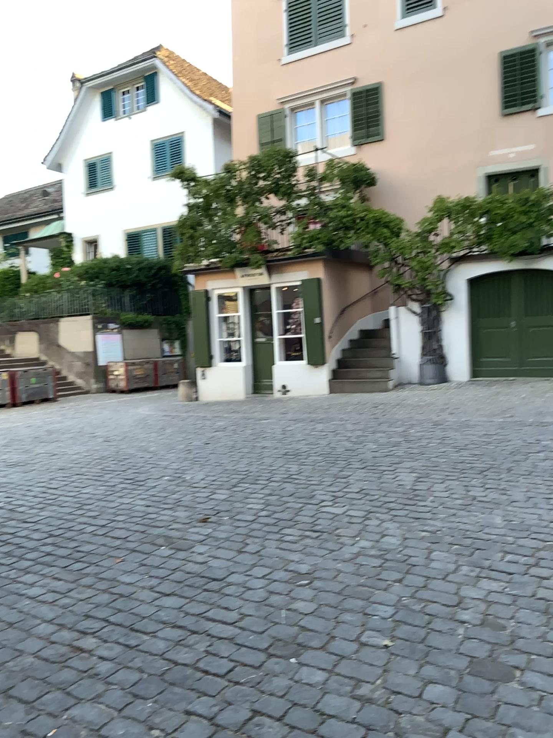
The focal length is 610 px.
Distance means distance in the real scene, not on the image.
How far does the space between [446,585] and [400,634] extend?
1.80ft

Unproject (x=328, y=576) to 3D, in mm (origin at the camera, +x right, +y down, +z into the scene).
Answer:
(282, 1145, 3260)

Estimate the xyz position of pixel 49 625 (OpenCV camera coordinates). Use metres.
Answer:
(-1.08, 1.26, 2.92)

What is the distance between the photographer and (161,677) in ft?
8.00

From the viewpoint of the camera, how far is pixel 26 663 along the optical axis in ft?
8.55

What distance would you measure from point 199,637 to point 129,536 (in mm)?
1562

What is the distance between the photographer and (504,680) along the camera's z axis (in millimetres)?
2289

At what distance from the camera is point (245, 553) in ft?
12.1

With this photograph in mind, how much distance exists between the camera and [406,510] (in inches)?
168

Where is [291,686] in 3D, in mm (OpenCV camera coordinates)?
(59, 1233, 2328)

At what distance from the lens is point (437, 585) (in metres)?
3.08

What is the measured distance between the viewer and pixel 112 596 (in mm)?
3186

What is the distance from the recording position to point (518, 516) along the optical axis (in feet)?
13.1

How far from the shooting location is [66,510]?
487cm
